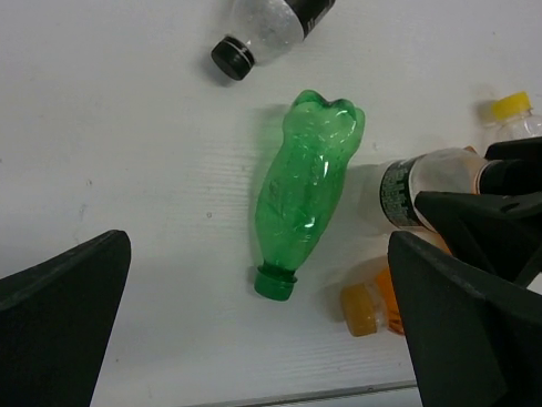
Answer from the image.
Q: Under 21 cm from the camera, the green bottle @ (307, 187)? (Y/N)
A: N
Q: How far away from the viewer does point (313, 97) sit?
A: Estimated at 30.7 cm.
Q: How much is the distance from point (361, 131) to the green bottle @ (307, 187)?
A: Close to 6.0 cm.
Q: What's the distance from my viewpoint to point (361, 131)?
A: Estimated at 31.7 cm.
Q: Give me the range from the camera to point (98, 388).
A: Looks like 31.5 cm.
